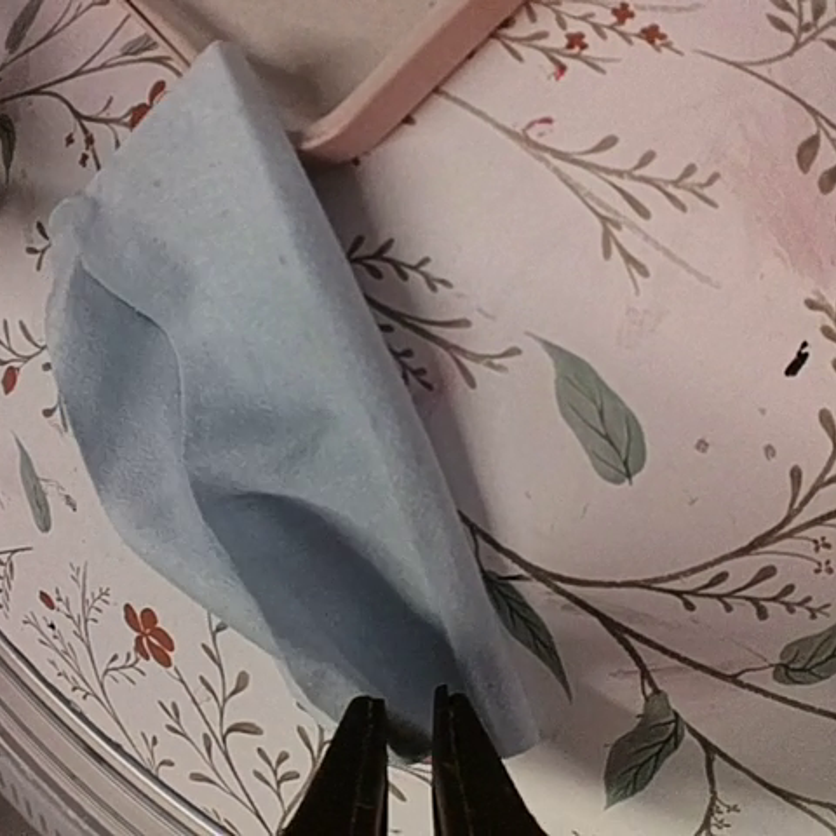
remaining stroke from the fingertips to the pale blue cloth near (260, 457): 3.3 cm
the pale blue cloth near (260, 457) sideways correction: 2.7 cm to the left
